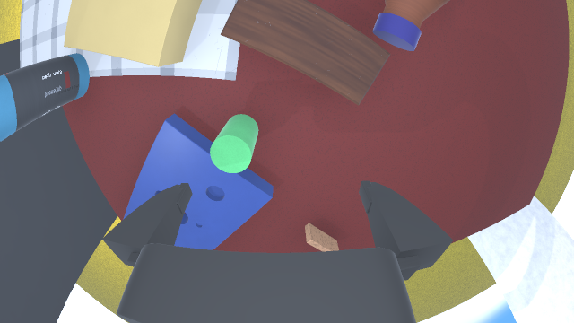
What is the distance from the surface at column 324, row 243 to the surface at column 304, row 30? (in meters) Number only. 0.20
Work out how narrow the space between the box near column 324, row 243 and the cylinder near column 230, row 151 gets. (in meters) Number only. 0.11
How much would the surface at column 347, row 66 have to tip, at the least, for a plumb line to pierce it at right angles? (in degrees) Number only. 0
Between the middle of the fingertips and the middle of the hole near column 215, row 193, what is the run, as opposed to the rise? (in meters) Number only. 0.07
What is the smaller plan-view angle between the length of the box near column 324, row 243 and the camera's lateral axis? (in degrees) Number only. 43
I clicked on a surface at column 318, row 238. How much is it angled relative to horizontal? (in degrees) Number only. 89
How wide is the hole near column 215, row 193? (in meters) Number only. 0.02
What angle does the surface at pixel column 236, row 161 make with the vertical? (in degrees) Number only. 90
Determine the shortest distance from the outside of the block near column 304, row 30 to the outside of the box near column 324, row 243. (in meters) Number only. 0.14
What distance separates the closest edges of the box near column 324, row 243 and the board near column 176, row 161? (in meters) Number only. 0.06
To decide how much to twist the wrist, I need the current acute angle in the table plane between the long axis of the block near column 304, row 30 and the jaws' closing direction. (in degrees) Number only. 29
